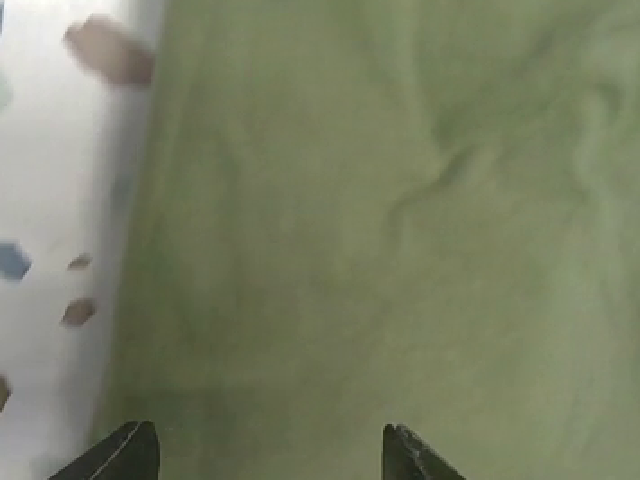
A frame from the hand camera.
how far is it the point at (306, 329) to the point at (592, 435)
[centimeters] Just the number.
Answer: 14.5
how far is it the point at (231, 464) to the point at (166, 36)
[centimeters] Just the number.
Answer: 11.0
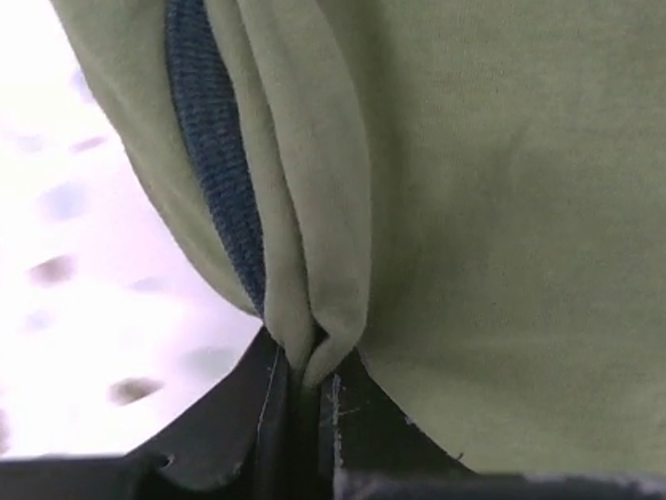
how far is it the point at (194, 435) to the point at (609, 124)
[centimeters] Just the number.
Answer: 10.1
how far is it the point at (501, 335) to the point at (485, 316)
[centimeters] Just the number.
Answer: 0.7
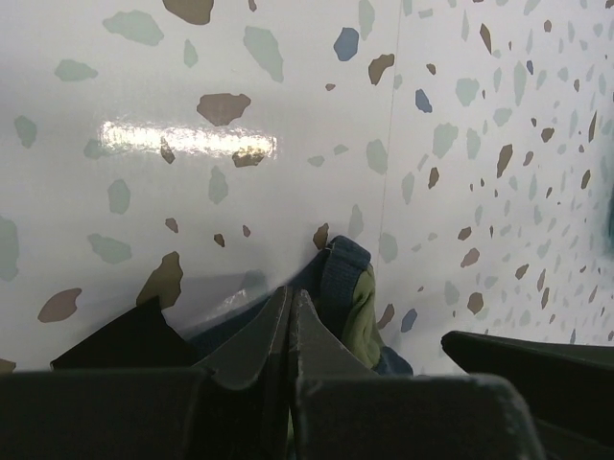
how far is it the point at (266, 344) to the point at (524, 103)
[centimeters] Just the number.
Answer: 25.4
how far is it the point at (426, 92) to the point at (272, 56)
[centimeters] Just the number.
Answer: 9.2
